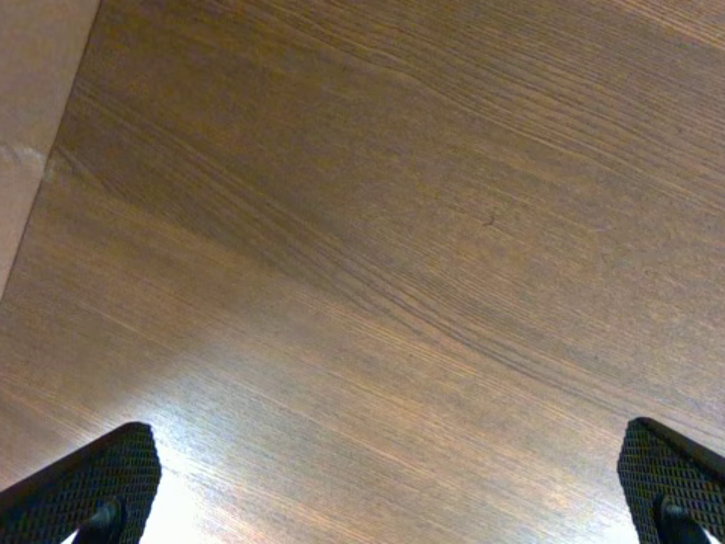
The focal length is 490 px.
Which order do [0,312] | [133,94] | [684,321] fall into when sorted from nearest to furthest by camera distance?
1. [684,321]
2. [133,94]
3. [0,312]

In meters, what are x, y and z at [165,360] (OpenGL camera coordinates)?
(-0.164, -0.074, -0.420)

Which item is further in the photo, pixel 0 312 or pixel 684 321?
pixel 0 312

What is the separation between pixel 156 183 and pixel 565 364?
0.354m

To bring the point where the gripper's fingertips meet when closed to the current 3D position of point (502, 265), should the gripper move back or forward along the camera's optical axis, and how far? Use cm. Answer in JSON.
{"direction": "forward", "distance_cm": 26.9}

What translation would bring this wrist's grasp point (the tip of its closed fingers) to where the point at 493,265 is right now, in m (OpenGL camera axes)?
(0.094, 0.039, -0.270)

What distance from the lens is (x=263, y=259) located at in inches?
15.64

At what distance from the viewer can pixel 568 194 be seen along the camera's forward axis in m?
0.351

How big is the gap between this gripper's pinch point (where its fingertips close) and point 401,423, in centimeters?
30.5

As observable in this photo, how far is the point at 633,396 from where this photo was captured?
35.2cm

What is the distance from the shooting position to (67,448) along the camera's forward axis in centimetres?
44.4

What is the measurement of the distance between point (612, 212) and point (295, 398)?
0.929 ft

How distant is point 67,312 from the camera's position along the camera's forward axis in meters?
0.433

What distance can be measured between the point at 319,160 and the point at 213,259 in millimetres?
117

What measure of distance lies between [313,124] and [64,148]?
215 millimetres

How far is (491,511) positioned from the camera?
378 mm

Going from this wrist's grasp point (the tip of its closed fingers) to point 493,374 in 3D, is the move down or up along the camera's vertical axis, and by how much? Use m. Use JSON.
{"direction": "down", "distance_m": 0.044}

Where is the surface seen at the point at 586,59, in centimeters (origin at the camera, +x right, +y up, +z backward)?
(16.2, 15.3, -34.2)

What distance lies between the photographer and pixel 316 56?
1.241 feet

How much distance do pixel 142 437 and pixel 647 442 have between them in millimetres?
92

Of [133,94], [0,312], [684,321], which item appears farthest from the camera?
[0,312]

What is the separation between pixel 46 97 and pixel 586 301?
465 millimetres

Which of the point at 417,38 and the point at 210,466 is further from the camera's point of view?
the point at 210,466

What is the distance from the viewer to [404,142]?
37.1 cm

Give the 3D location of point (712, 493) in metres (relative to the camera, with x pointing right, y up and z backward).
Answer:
(0.050, -0.032, -0.066)

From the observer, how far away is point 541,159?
0.353 m

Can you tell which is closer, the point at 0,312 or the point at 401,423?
the point at 401,423
